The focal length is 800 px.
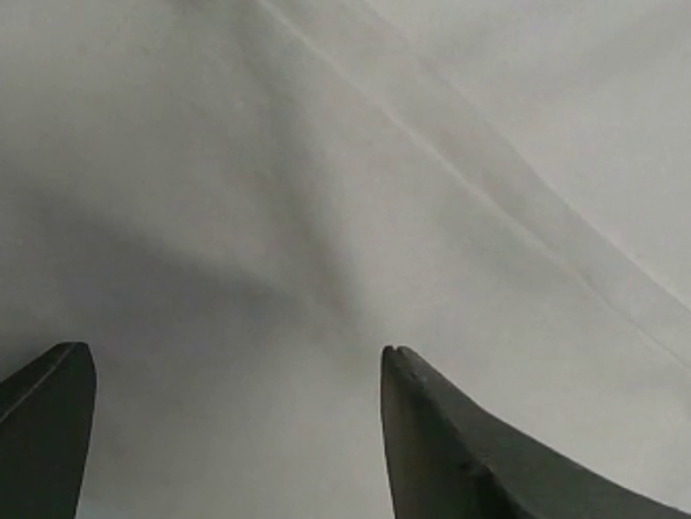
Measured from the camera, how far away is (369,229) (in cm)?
17.7

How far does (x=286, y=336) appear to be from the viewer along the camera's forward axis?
0.573ft

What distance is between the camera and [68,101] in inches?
5.53

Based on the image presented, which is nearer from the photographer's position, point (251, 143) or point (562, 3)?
point (251, 143)

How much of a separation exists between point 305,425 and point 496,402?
5.4 cm

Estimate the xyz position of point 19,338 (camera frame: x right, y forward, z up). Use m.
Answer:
(-0.062, 0.148, -0.015)

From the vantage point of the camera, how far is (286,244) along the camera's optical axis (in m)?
0.17

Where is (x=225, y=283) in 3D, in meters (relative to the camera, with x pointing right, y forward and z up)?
(-0.025, 0.165, -0.005)

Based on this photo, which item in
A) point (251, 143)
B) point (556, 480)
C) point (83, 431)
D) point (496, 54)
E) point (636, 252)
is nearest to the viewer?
point (556, 480)

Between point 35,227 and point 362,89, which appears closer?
point 35,227

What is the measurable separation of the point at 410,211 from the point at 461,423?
0.08 meters

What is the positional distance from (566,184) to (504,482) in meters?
0.13

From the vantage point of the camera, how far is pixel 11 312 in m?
0.15

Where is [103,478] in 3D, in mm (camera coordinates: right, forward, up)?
(-50, 164, -45)

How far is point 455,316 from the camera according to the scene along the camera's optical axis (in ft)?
0.64

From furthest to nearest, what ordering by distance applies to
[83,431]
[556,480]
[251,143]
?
[251,143] > [83,431] > [556,480]

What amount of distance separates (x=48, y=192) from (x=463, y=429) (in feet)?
0.28

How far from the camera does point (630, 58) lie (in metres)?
0.20

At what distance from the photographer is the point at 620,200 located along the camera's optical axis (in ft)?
0.69

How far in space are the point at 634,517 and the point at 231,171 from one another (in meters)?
0.10

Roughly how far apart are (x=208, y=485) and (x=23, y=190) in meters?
0.08

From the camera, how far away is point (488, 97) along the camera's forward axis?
0.597ft

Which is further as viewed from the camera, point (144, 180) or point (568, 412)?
point (568, 412)
